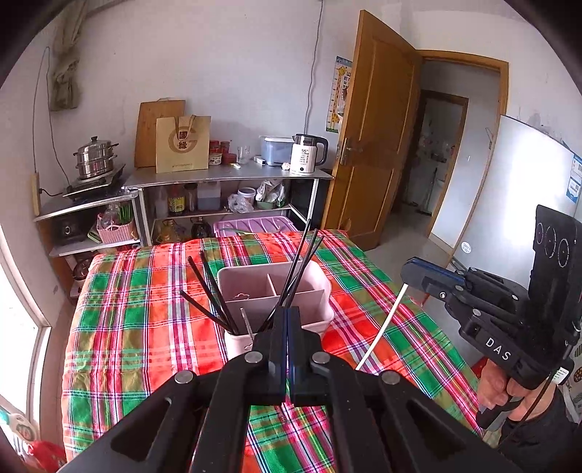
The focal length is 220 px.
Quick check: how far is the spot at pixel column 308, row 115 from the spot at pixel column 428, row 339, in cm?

approximately 165.6 cm

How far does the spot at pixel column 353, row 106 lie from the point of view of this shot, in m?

approximately 1.102 m

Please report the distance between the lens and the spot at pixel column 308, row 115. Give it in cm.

approximately 147.0 cm

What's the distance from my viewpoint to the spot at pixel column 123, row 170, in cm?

approximately 111.4 cm

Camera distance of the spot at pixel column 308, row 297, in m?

approximately 0.320 m

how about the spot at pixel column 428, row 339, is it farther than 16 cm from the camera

yes

